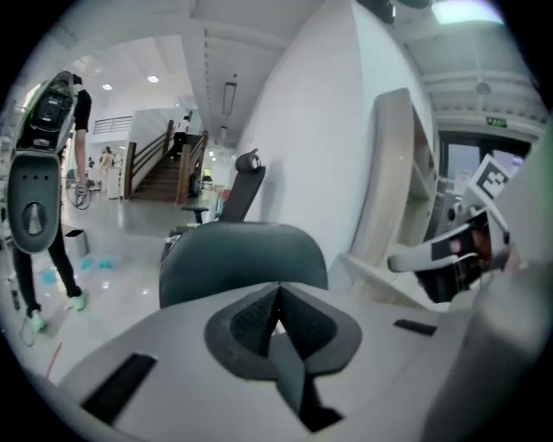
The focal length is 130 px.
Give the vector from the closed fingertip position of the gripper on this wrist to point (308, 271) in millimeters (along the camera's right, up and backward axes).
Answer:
(76, -85, -230)

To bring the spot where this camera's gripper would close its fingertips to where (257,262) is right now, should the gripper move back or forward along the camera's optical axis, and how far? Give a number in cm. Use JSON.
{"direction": "forward", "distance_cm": 17.8}

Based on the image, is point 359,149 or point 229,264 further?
point 359,149

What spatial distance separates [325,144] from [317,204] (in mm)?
255

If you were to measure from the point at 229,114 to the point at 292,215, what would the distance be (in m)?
3.603

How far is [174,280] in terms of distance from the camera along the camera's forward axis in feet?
0.653

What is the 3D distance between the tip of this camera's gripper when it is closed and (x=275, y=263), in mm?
202

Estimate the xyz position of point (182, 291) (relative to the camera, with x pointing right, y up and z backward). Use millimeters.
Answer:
(-187, -138, -205)

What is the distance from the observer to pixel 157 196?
2.341 meters

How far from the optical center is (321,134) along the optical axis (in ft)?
1.629

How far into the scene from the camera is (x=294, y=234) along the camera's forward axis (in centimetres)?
34.4

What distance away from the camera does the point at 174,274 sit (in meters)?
0.202

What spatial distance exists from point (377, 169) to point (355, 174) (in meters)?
0.080

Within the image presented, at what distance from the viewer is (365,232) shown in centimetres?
38.1

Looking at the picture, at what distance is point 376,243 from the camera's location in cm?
34.5

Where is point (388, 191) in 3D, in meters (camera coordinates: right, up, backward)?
(0.331, 0.090, -0.319)

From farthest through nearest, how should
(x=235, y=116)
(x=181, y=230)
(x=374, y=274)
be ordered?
(x=235, y=116) > (x=181, y=230) > (x=374, y=274)

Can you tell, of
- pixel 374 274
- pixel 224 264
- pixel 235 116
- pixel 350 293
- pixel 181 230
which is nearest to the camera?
pixel 224 264

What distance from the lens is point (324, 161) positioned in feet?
1.594

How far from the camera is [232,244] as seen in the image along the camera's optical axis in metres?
0.267

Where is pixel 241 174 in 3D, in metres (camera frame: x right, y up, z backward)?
(-0.303, 0.384, -1.024)

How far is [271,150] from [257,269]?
1.040 metres

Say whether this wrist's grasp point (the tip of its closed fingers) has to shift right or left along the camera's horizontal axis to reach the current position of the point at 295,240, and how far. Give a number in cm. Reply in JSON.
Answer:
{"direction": "right", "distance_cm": 3.6}

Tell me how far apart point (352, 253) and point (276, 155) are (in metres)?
0.844

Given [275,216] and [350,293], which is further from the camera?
[275,216]

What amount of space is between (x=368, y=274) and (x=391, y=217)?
180mm

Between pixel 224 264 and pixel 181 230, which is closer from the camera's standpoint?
pixel 224 264
